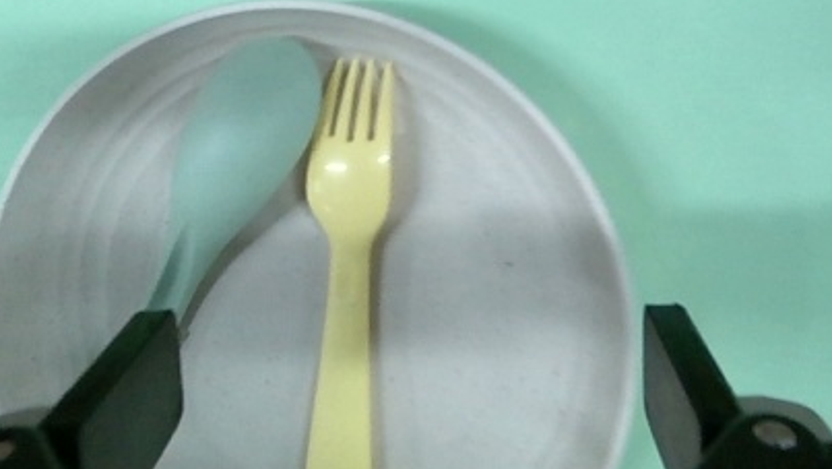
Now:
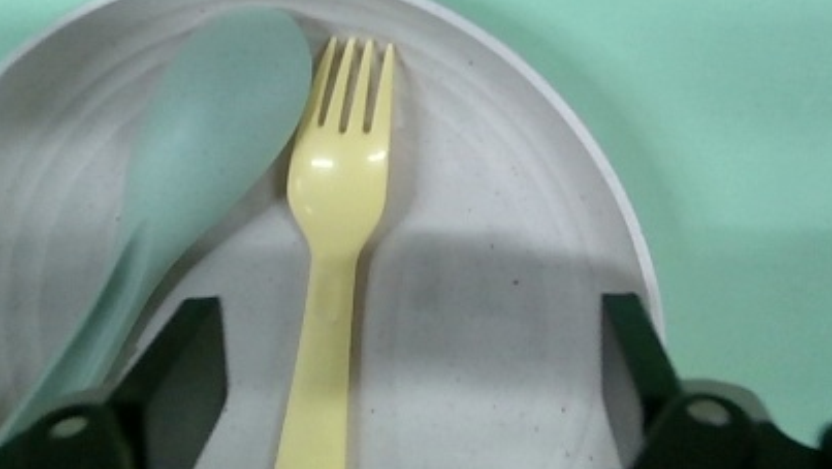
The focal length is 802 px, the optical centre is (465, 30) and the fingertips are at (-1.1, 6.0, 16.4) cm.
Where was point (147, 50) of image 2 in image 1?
[183, 77]
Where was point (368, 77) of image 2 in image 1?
[370, 92]
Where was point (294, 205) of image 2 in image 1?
[313, 204]
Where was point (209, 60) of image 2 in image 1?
[233, 86]
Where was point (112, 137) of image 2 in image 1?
[158, 152]
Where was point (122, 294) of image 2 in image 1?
[174, 285]
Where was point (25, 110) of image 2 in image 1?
[84, 134]
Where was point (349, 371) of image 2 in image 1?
[369, 345]
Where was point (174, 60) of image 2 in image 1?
[205, 86]
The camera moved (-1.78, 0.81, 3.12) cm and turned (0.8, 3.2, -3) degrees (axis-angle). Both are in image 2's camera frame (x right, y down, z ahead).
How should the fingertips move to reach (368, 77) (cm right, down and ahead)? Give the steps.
Same point in image 1: (370, 92)
Lens distortion: small
Corrected for the turn = (370, 92) rotated by (-0.8, -3.2, 3) degrees = (321, 98)
Disparity in x = 321 - 368 = -47 px
Pixels from centre = 321 - 465 = -144 px
Depth = (focal length * move right - pixels from centre * move ahead) / disparity = (802 * (-1.78) - (-144) * 3.12) / (-47) = (-1427.56 - (-449.28)) / (-47) = -978.28 / (-47) = 20.8 cm
Right of the camera = (x - centre x) * depth / focal length = (368 - 465) * 20.8 / 802 = -2.5 cm
Down from the camera = (y - centre y) * depth / focal length = (77 - 30) * 20.8 / 802 = 1.2 cm
Offset = (right, down, depth) - fingertips = (-2.5, 1.2, 20.8) - (-1.1, 6.0, 16.4) = (-1.4, -4.8, 4.4) cm
Between the fingers? no
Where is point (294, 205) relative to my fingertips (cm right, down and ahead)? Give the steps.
Same point in image 1: (313, 204)
Lens distortion: small
Corrected for the turn = (313, 204) rotated by (-0.8, -3.2, 3) degrees = (256, 209)
Disparity in x = 256 - 294 = -38 px
Pixels from centre = 256 - 465 = -209 px
Depth = (focal length * move right - pixels from centre * move ahead) / disparity = (802 * (-1.78) - (-209) * 3.12) / (-38) = (-1427.56 - (-652.08)) / (-38) = -775.48 / (-38) = 20.4 cm
Right of the camera = (x - centre x) * depth / focal length = (294 - 465) * 20.4 / 802 = -4.3 cm
Down from the camera = (y - centre y) * depth / focal length = (205 - 30) * 20.4 / 802 = 4.5 cm
Offset = (right, down, depth) - fingertips = (-4.3, 4.5, 20.4) - (-1.1, 6.0, 16.4) = (-3.2, -1.5, 4.0) cm
Between the fingers? no
